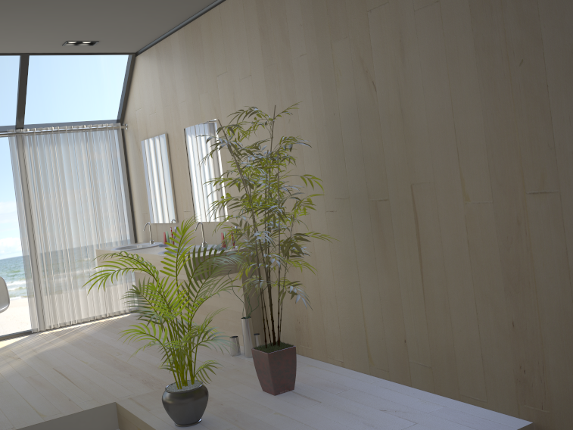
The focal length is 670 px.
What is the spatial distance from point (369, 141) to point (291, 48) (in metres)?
0.99

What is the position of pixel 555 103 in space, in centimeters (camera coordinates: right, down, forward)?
(116, -48, 293)

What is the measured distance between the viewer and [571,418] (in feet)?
10.1

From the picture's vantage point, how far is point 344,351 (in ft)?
14.6

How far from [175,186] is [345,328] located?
2.66 m

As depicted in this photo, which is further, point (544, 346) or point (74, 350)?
point (74, 350)

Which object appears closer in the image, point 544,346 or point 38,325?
point 544,346

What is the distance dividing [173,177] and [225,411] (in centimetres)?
302

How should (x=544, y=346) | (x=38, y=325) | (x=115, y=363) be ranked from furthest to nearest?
(x=38, y=325), (x=115, y=363), (x=544, y=346)

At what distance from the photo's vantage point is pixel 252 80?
16.3ft

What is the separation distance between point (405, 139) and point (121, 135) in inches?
170

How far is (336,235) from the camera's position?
436cm

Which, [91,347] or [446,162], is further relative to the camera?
[91,347]

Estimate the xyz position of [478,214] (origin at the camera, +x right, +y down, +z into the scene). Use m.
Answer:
(0.95, 0.00, 3.37)

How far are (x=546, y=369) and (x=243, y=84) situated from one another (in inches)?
118

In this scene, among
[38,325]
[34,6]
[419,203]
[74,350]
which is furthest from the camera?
[38,325]

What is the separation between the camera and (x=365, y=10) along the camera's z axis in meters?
3.84

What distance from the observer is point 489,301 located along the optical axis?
339cm

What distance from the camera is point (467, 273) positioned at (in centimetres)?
348

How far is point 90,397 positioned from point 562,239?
10.1ft

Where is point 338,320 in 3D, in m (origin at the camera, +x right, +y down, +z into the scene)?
(0.34, 0.69, 4.46)

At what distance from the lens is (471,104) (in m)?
3.30

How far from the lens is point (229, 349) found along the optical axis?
5.30 meters
